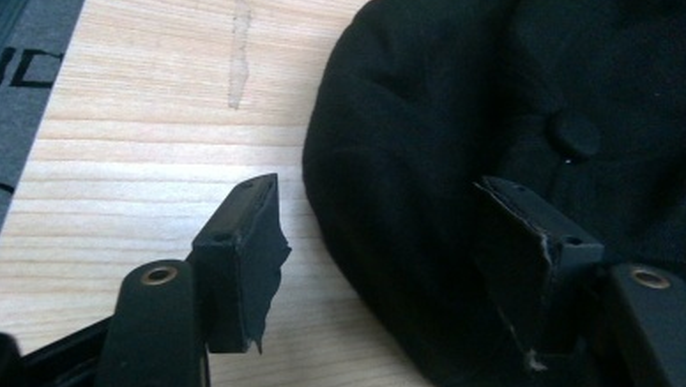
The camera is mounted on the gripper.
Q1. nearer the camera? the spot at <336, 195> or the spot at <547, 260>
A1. That would be the spot at <547, 260>.

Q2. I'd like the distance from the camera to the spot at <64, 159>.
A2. Close to 15.7cm.

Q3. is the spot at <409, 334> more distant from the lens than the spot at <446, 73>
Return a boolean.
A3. False

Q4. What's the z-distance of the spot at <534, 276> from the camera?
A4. About 7.5cm.

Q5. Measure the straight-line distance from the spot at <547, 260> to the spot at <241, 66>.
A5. Estimated: 17.0cm.

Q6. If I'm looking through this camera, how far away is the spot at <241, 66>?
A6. Around 19.4cm.

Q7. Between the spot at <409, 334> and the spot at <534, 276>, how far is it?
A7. Best guess: 6.3cm.

